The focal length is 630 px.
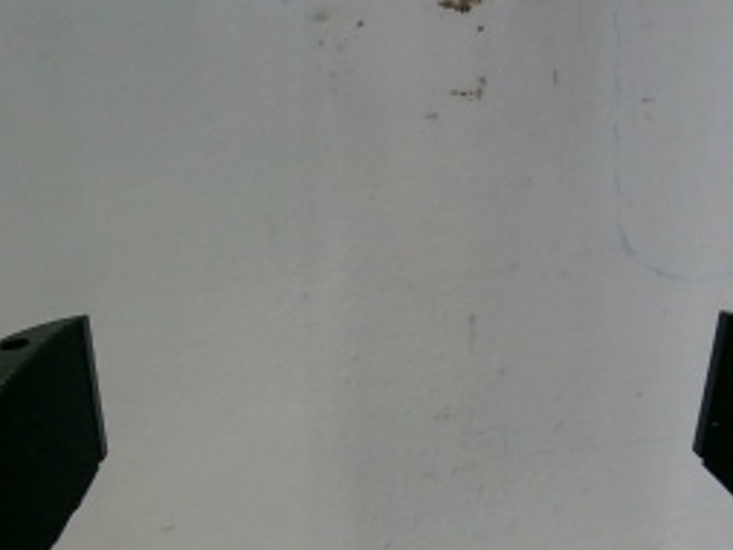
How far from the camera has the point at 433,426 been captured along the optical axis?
27.4cm

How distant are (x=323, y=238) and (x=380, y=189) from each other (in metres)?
0.03

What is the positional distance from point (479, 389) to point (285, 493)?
9.6 cm

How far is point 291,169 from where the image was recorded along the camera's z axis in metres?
0.25

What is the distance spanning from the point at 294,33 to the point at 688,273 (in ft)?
0.63

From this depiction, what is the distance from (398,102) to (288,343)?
0.11m

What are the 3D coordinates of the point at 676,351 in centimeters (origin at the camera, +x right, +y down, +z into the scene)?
(13.4, 3.4, 28.0)

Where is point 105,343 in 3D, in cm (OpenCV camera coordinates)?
(-10.8, 2.8, 25.4)

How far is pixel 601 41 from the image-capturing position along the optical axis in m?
0.26

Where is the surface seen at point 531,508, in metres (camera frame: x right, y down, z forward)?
(0.074, 0.105, 0.284)

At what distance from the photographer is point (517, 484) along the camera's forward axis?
0.925 feet

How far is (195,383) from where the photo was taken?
261mm

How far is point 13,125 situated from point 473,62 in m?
0.18

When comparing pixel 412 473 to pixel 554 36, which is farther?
pixel 412 473

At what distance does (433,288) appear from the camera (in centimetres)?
26.5

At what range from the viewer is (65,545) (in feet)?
0.87

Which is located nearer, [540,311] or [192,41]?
[192,41]

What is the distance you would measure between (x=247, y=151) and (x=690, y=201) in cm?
18.4

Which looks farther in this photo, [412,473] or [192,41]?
[412,473]

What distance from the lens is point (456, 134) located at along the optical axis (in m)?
0.26

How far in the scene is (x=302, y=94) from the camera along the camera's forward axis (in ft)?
0.82
